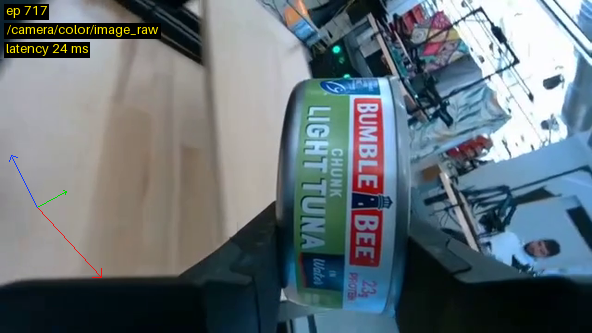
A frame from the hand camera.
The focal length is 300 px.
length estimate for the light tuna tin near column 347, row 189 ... 6.9 centimeters
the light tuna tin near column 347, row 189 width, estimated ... 3.5 centimeters
